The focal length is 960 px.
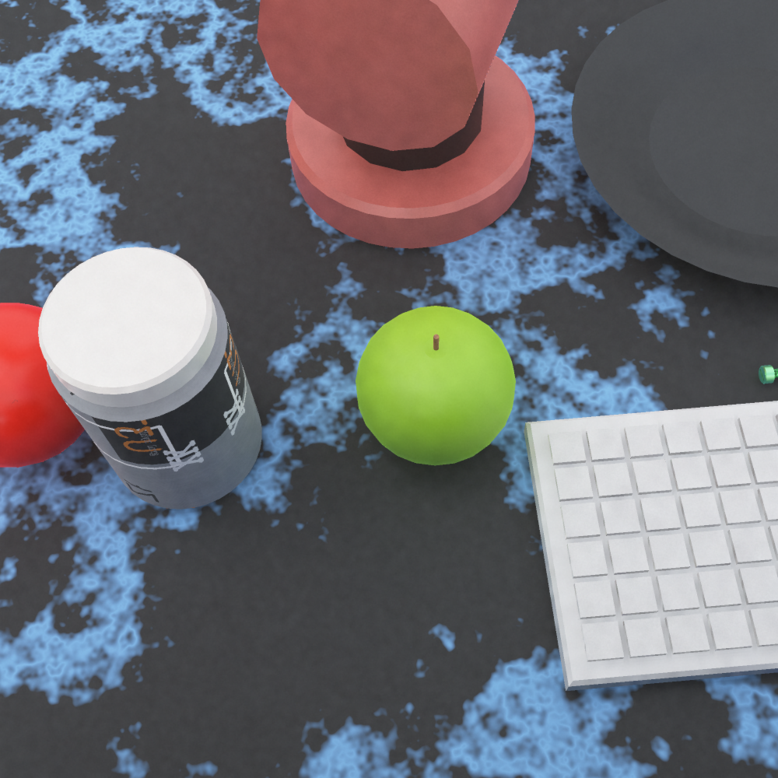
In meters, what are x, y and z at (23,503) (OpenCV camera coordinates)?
(-0.184, 0.058, 0.486)

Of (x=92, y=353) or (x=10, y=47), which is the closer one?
(x=92, y=353)

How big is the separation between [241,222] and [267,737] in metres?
0.289

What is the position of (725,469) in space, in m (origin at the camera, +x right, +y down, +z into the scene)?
(0.162, 0.039, 0.464)

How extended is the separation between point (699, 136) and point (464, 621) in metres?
0.328

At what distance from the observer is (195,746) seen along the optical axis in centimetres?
42.8

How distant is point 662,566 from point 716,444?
0.231 feet

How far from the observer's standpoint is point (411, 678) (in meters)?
0.439

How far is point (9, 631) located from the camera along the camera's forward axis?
0.455m

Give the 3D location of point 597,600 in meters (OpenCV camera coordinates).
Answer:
(0.095, 0.096, 0.436)

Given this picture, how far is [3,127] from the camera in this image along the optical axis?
1.993ft

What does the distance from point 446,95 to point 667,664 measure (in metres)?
0.276

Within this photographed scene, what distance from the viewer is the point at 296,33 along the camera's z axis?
0.447 metres

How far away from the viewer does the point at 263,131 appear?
0.599m

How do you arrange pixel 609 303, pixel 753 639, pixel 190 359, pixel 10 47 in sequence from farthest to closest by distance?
pixel 10 47 > pixel 609 303 > pixel 753 639 > pixel 190 359

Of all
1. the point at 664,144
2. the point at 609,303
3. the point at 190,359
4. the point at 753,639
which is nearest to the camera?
the point at 190,359

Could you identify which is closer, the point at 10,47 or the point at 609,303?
the point at 609,303

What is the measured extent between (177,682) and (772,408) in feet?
1.040

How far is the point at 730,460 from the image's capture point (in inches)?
18.35

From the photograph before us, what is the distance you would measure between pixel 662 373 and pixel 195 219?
281mm

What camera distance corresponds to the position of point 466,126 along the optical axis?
52.2 centimetres

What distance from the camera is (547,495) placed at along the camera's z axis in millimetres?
464
